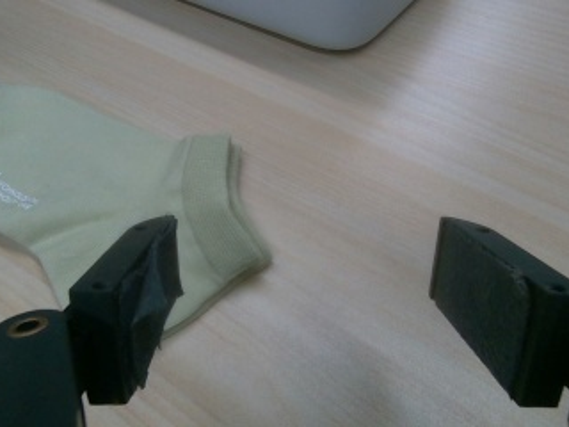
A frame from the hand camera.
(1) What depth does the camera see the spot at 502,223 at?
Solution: 170 mm
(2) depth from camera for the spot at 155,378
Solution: 130 mm
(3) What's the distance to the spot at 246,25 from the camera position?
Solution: 257 mm
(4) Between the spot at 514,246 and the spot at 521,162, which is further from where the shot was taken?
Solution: The spot at 521,162
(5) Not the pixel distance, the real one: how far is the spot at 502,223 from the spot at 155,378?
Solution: 153 mm
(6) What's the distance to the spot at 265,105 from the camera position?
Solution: 211 mm
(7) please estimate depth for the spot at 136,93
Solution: 216 mm
